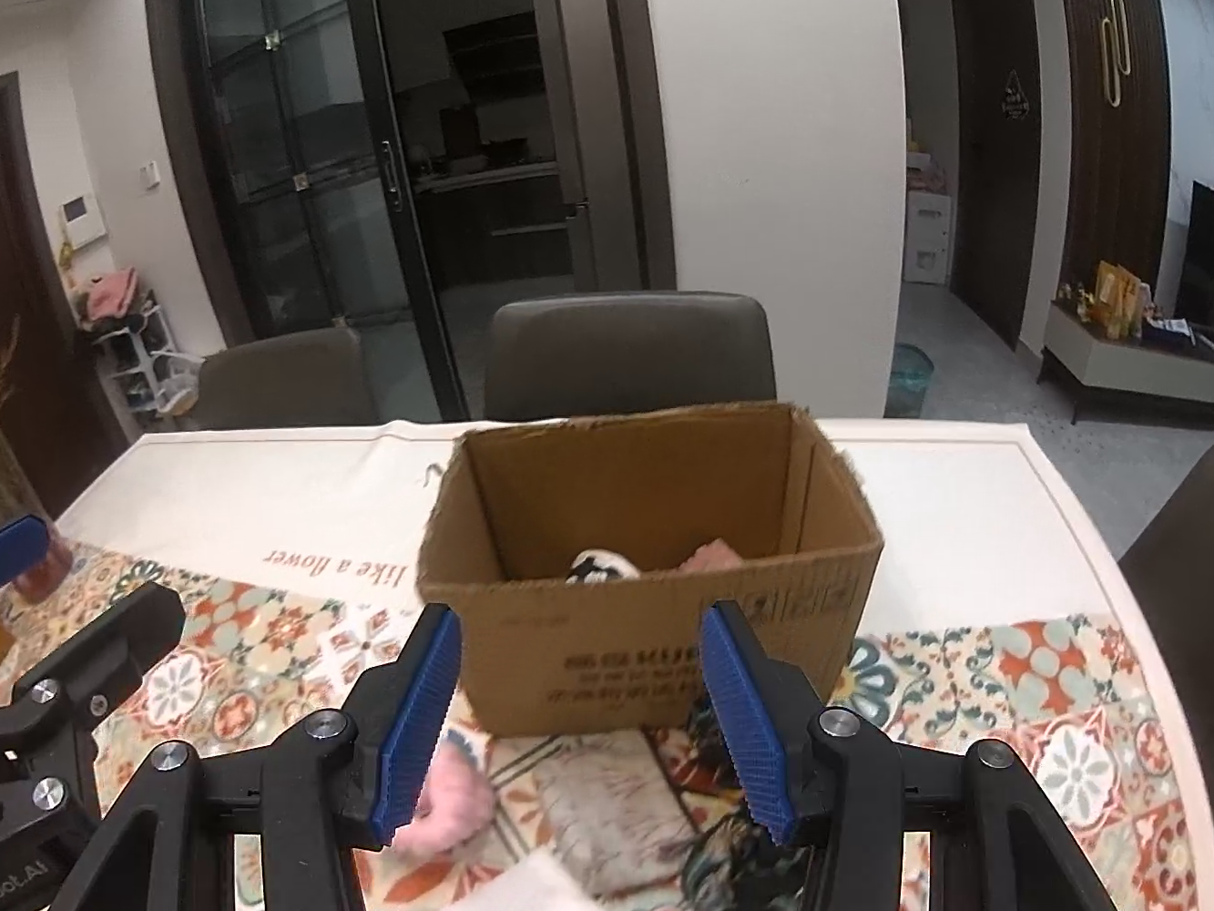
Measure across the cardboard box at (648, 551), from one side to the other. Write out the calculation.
True span ≈ 20.0 cm
Opposite edges: (635, 415), (666, 724)
Span in the image = √((666 − 635)² + (724 − 415)²) = 311 px
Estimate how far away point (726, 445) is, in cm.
37.3
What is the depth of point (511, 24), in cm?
256.0
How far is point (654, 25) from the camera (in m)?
0.970
